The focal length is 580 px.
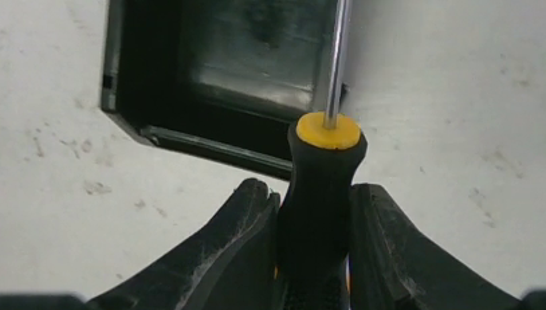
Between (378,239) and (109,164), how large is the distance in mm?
353

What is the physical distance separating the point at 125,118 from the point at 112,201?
12.9 cm

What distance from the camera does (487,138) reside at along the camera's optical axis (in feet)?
1.132

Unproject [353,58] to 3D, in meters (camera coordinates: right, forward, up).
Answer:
(0.049, 0.348, 0.059)

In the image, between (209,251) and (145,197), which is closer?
(209,251)

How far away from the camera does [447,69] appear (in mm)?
335

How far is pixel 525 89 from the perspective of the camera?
1.074 feet

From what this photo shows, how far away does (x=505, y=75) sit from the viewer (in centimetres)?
32.8

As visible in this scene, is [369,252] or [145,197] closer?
[369,252]

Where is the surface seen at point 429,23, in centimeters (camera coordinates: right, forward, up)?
(9.1, 32.7, 7.6)

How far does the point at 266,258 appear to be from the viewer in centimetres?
11.4

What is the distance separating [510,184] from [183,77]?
0.217 meters

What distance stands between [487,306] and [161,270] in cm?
4.5

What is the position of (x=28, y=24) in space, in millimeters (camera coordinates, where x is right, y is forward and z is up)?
(-161, 395, 87)

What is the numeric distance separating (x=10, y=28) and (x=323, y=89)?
0.710 feet

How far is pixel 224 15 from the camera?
0.354m

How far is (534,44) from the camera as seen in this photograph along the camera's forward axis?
1.038 feet

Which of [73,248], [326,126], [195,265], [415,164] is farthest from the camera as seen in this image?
[73,248]

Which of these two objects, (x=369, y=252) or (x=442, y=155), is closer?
(x=369, y=252)

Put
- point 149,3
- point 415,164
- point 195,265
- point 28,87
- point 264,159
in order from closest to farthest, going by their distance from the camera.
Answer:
point 195,265 < point 149,3 < point 264,159 < point 415,164 < point 28,87

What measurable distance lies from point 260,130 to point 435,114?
0.107 metres

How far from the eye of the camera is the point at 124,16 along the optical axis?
0.291 meters

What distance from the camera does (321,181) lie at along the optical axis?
0.128 meters
